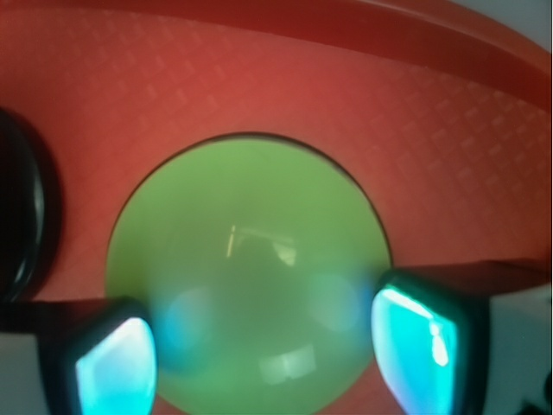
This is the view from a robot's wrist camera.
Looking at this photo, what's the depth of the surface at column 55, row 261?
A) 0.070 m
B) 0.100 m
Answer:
B
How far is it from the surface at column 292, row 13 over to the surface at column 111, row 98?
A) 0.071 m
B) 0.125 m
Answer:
A
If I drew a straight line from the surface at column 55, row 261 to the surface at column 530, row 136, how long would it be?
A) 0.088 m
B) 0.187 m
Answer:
B
